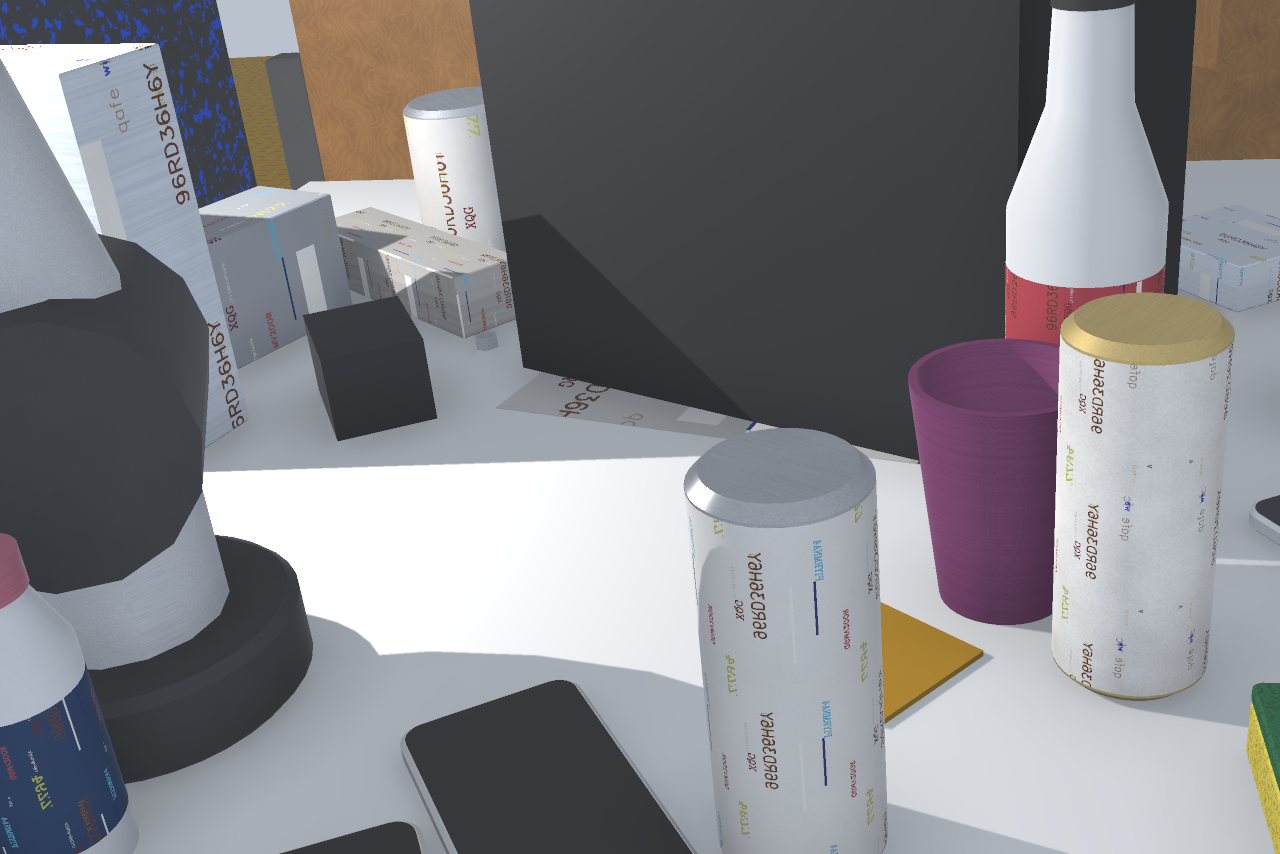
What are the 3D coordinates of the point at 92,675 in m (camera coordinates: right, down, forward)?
(-0.197, 0.089, 0.517)

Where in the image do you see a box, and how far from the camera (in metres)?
(1231, 257), 0.794 metres

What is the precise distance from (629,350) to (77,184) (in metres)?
0.28

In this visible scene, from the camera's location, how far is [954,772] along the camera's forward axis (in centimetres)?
47.6

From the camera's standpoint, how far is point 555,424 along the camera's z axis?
0.75 m

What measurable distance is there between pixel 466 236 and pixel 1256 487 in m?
0.55

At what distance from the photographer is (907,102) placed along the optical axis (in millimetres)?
602

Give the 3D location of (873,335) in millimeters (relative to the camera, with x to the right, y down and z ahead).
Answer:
(107, -42, 661)

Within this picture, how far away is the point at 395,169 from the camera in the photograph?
1.27 metres

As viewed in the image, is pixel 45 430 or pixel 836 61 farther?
pixel 836 61

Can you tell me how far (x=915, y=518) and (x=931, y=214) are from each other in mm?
131

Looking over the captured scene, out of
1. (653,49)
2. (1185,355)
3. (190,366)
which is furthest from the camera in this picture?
(653,49)

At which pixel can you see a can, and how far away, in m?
[790,641], 0.390 m

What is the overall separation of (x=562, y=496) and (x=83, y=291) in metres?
0.26

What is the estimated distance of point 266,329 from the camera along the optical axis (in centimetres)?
87.9

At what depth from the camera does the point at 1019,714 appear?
500 mm

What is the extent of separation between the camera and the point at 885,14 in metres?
0.59

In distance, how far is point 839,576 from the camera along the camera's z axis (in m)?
0.39

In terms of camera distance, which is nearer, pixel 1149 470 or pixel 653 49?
pixel 1149 470
